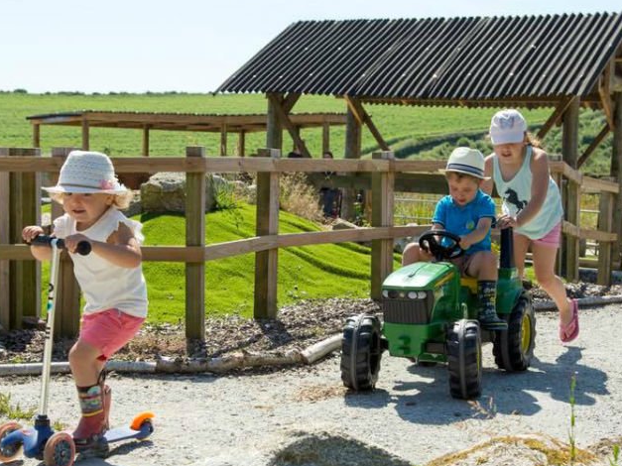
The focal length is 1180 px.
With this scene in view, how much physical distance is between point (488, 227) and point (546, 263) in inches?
44.9

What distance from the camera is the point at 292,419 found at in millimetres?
6750

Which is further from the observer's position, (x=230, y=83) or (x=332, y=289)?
(x=230, y=83)

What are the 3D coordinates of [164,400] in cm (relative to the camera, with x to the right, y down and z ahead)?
(-93, 106, 748)

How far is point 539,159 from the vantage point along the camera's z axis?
27.8 feet

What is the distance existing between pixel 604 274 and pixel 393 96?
5619mm

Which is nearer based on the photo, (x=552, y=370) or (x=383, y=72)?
(x=552, y=370)

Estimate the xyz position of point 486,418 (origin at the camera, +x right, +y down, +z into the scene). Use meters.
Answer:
(1.02, 1.08, 6.79)

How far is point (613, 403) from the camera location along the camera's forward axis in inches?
290

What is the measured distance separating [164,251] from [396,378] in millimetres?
2020

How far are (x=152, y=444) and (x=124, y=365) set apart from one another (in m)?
2.21

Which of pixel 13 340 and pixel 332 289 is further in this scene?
pixel 332 289

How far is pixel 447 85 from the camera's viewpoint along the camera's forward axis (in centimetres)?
1821

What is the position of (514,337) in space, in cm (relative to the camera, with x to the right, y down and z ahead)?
(142, 73, 817)

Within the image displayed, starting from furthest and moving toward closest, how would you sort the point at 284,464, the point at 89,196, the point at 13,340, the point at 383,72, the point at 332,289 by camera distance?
the point at 383,72
the point at 332,289
the point at 13,340
the point at 89,196
the point at 284,464

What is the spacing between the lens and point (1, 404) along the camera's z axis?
708 centimetres

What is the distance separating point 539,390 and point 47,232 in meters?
3.92

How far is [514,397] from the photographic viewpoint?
24.6ft

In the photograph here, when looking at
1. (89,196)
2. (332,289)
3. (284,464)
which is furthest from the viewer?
(332,289)

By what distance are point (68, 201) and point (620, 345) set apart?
5485 mm

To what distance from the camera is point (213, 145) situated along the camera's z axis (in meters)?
70.4

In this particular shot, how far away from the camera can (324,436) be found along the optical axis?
5.23m

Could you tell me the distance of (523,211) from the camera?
8.35m
